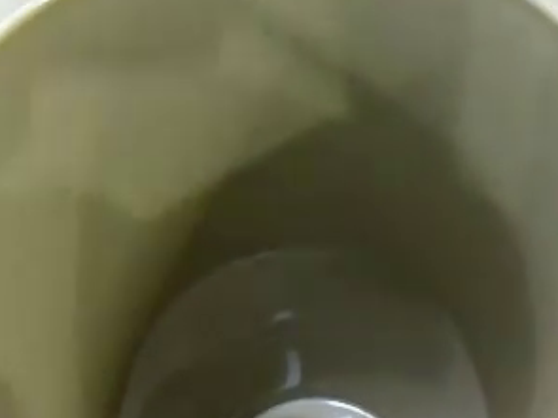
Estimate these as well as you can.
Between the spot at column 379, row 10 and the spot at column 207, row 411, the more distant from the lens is the spot at column 207, row 411.
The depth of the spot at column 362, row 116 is 13.4 centimeters.
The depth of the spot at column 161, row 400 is 15.6 centimeters.
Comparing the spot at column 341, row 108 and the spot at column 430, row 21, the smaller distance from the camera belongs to the spot at column 430, row 21.
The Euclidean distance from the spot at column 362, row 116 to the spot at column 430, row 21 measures 2.7 centimeters.
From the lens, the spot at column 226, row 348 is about 16.3 centimeters away.
